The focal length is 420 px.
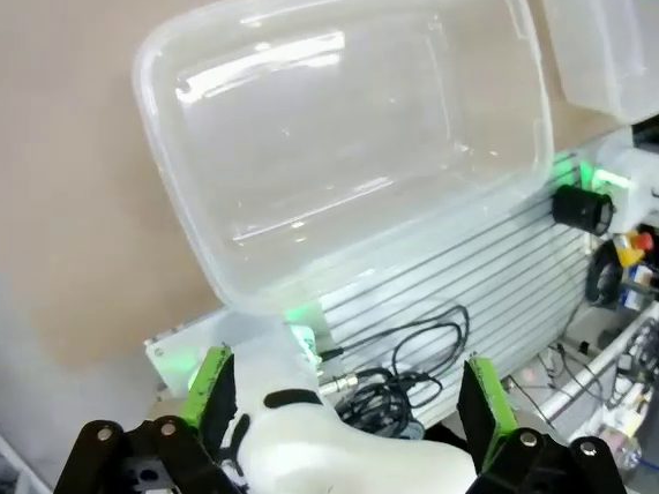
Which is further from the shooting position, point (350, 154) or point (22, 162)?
point (350, 154)

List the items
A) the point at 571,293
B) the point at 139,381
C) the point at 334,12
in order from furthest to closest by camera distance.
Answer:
the point at 139,381 → the point at 571,293 → the point at 334,12

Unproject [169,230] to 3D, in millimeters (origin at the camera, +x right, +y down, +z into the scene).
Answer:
(-140, -15, 349)

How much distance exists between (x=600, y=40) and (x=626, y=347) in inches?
31.13

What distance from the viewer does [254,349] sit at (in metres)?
0.479

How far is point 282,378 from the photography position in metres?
0.428

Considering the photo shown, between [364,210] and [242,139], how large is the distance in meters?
0.134

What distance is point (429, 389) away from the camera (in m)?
0.708

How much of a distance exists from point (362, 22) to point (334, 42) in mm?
38

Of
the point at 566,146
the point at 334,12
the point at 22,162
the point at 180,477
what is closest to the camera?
the point at 180,477

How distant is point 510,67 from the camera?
0.358 meters

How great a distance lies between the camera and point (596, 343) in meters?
0.849

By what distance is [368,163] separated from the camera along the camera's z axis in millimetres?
404

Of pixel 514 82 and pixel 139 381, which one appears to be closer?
pixel 514 82

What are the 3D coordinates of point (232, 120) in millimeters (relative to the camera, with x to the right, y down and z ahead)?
(-83, -109, 344)

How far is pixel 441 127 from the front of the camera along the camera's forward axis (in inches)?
16.73

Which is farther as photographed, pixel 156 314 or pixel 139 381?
pixel 139 381

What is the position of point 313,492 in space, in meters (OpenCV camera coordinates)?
(-0.013, 0.206, 0.311)

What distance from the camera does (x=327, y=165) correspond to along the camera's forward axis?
38.9cm

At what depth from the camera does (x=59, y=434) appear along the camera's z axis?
3.907 feet

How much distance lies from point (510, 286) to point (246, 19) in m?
0.646

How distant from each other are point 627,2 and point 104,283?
0.875m
